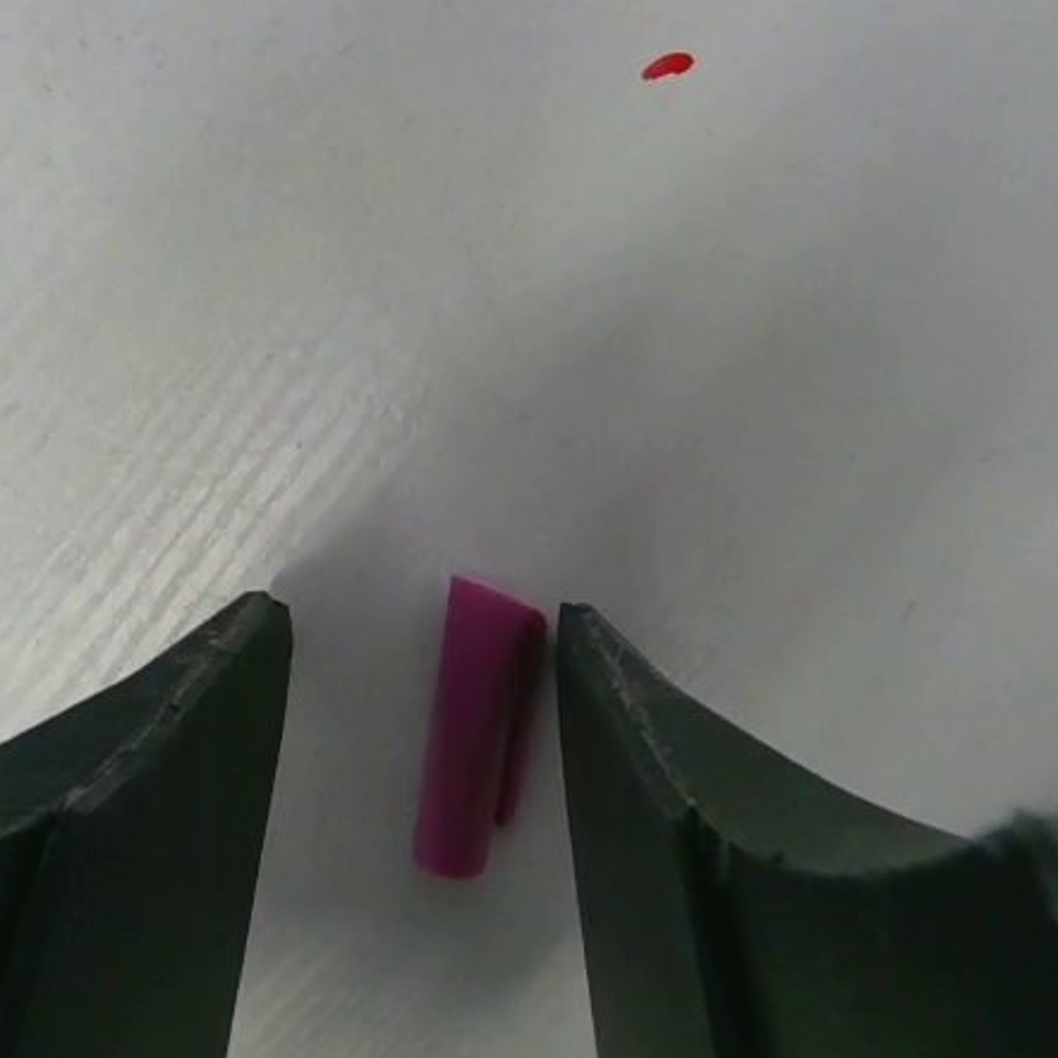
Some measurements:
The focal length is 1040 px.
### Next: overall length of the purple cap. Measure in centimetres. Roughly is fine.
~4 centimetres

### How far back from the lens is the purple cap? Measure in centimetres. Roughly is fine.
~15 centimetres

